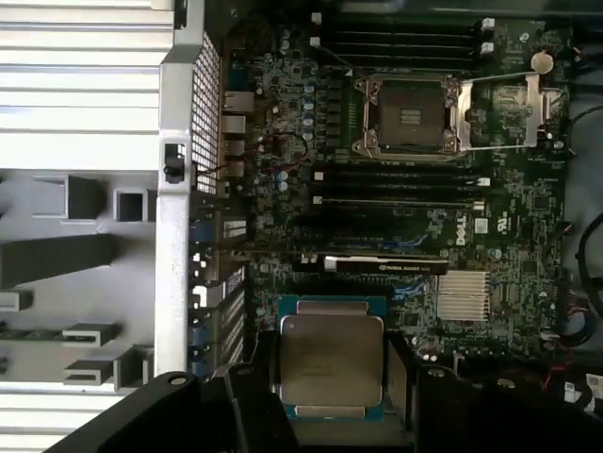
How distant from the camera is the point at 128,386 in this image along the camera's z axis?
329 millimetres

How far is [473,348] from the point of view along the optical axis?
34.0cm

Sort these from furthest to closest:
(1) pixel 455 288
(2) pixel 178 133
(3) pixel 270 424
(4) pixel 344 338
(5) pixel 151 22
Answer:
(5) pixel 151 22 > (1) pixel 455 288 > (2) pixel 178 133 > (4) pixel 344 338 > (3) pixel 270 424

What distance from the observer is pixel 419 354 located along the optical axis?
1.112 ft

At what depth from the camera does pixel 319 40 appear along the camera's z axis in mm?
323

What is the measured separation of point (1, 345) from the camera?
1.185 ft

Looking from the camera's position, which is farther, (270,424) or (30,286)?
(30,286)

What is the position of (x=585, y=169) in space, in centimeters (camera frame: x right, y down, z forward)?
(26.8, -5.8, 34.8)

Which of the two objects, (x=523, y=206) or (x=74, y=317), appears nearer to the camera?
(x=523, y=206)

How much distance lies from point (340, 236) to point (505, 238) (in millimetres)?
150

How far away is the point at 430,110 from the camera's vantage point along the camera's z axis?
330 mm

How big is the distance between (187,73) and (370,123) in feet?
0.62

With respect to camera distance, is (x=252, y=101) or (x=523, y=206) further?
(x=523, y=206)

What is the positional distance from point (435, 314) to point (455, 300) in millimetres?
22

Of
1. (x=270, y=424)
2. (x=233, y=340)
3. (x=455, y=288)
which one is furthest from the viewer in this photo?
(x=455, y=288)

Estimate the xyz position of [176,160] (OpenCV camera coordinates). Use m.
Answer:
(-0.063, -0.035, 0.187)

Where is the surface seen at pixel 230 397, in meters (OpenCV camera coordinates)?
(-0.020, 0.046, 0.102)

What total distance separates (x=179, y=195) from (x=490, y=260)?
0.28m

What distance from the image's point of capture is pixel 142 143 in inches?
14.13

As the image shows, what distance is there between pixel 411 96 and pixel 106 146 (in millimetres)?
291

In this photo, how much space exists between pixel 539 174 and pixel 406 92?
0.14 m

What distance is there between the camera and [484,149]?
0.33m

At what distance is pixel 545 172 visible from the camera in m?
0.33
